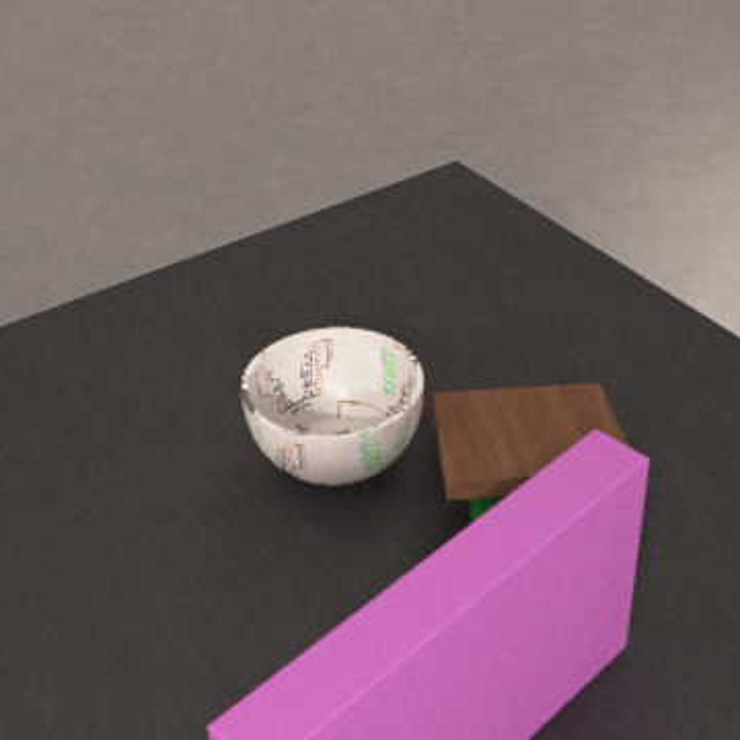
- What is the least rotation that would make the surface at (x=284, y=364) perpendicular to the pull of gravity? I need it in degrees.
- 84 deg
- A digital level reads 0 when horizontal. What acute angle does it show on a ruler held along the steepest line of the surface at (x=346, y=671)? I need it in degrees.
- 0 deg
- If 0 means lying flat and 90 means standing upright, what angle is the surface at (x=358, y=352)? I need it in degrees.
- 84 deg
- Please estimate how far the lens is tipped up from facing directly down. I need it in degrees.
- 52 deg
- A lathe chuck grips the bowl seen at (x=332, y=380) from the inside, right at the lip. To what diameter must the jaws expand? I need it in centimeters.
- 9.2 centimetres
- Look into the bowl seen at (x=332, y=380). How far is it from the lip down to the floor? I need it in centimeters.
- 4.9 centimetres
